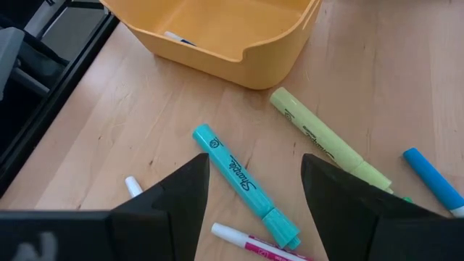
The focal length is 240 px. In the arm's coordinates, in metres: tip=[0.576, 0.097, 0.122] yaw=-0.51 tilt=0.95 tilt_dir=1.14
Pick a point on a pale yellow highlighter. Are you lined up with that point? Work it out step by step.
Pale yellow highlighter: at (330, 141)
Going straight down, the gripper lands at: (258, 214)
Gap right in the picture ≈ 0.061 m
Gap up in the picture ≈ 0.053 m
Picture right, in the arm's axes = (cos(yaw), sin(yaw)) = (cos(-0.51), sin(-0.51)) = (0.873, -0.488)
Picture up, in the arm's axes = (-sin(yaw), cos(yaw)) = (0.488, 0.873)
Move = gap right × picture right + gap up × picture up = 0.061 × (0.873, -0.488) + 0.053 × (0.488, 0.873) = (0.079, 0.017) m
Target = tip + move = (0.576, 0.097) + (0.079, 0.017) = (0.655, 0.114) m
Distance to move = √(0.079² + 0.017²) = 0.081 m
Lined up (within 0.02 m)? 0.081 ≥ 0.02, so no
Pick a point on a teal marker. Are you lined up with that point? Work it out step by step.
Teal marker: at (246, 184)
Going straight down, the gripper lands at: (258, 214)
Gap right in the picture ≈ -0.008 m
Gap up in the picture ≈ 0.022 m
Picture right, in the arm's axes = (cos(yaw), sin(yaw)) = (cos(-0.51), sin(-0.51)) = (0.873, -0.488)
Picture up, in the arm's axes = (-sin(yaw), cos(yaw)) = (0.488, 0.873)
Move = gap right × picture right + gap up × picture up = -0.008 × (0.873, -0.488) + 0.022 × (0.488, 0.873) = (0.004, 0.023) m
Target = tip + move = (0.576, 0.097) + (0.004, 0.023) = (0.580, 0.120) m
Distance to move = √(0.004² + 0.023²) = 0.023 m
Lined up (within 0.02 m)? 0.023 ≥ 0.02, so no
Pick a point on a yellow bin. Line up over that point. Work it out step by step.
Yellow bin: at (218, 36)
Going straight down, the gripper lands at: (258, 214)
Gap right in the picture ≈ -0.034 m
Gap up in the picture ≈ 0.201 m
Picture right, in the arm's axes = (cos(yaw), sin(yaw)) = (cos(-0.51), sin(-0.51)) = (0.873, -0.488)
Picture up, in the arm's axes = (-sin(yaw), cos(yaw)) = (0.488, 0.873)
Move = gap right × picture right + gap up × picture up = -0.034 × (0.873, -0.488) + 0.201 × (0.488, 0.873) = (0.068, 0.192) m
Target = tip + move = (0.576, 0.097) + (0.068, 0.192) = (0.644, 0.289) m
Distance to move = √(0.068² + 0.192²) = 0.204 m
Already lined up (within 0.02 m)? 0.204 ≥ 0.02, so no
